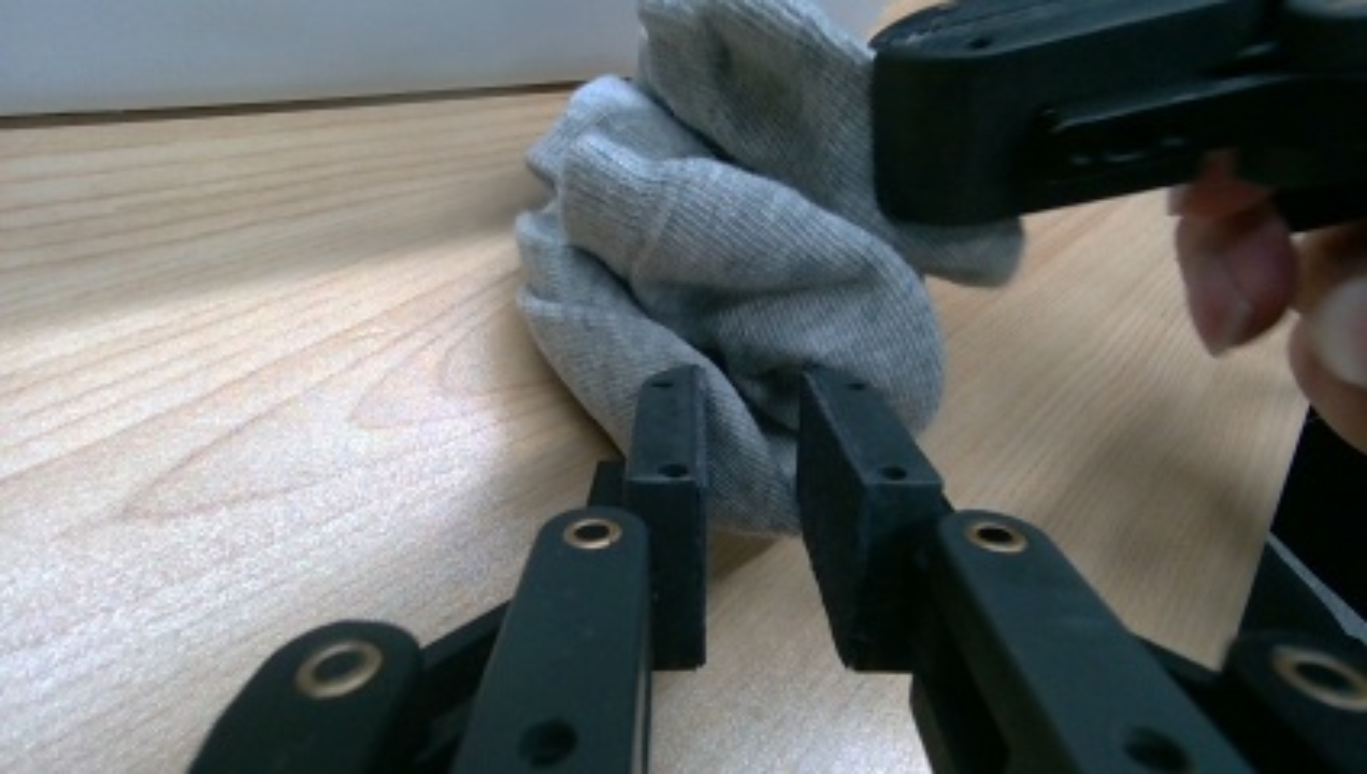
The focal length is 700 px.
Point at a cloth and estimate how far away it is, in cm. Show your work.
Pixel: (720, 259)
Opposite edges: (612, 433), (867, 108)
Apparent size = sqrt((867 - 612)^2 + (433 - 108)^2) = 413 px
Real size: about 5.8 cm
Depth = focal length * real size / apparent size = 700 * 5.8 / 413 = 9.8 cm
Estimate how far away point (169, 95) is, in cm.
12.9
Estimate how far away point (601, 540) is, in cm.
6.4
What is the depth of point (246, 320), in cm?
11.5
